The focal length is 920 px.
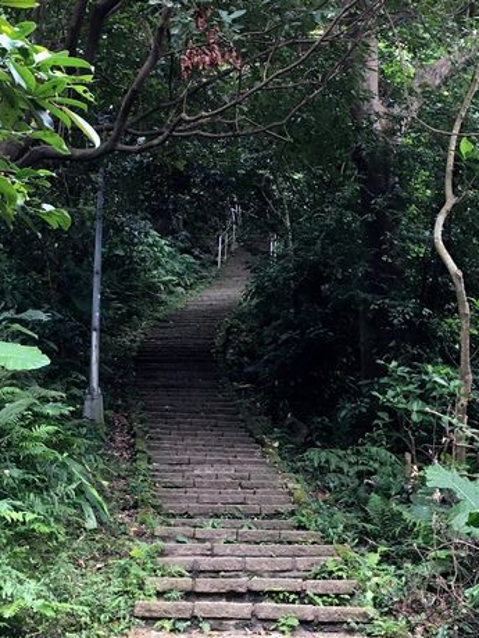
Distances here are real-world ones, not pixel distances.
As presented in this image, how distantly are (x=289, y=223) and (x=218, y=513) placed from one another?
16.6ft

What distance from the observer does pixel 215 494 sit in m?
7.47

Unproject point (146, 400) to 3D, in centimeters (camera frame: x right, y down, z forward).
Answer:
(-106, 91, 1046)

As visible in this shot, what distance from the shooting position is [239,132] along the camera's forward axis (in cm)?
684

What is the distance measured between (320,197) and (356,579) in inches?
230

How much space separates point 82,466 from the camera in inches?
259

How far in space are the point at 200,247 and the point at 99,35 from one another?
13.4 metres

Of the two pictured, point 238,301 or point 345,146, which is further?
point 238,301

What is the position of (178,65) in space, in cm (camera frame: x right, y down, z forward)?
(-52, -216, 771)

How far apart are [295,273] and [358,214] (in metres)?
1.41

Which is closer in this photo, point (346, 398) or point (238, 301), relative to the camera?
point (346, 398)

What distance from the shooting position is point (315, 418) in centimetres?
972

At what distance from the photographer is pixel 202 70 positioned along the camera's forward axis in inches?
288

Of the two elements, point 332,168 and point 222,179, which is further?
point 222,179

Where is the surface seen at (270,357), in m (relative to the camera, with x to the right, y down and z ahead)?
(0.36, 0.44, 10.92)

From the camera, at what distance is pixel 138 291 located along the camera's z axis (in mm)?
14002

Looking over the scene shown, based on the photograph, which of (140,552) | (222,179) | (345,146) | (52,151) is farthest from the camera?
(222,179)

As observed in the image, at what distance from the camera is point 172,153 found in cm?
977

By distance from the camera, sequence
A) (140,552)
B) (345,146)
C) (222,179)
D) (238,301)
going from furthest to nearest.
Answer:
(238,301)
(222,179)
(345,146)
(140,552)

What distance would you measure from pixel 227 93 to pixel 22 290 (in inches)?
110

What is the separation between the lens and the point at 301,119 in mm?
8960

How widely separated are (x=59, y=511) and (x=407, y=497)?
8.54ft

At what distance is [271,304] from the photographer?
37.5 feet
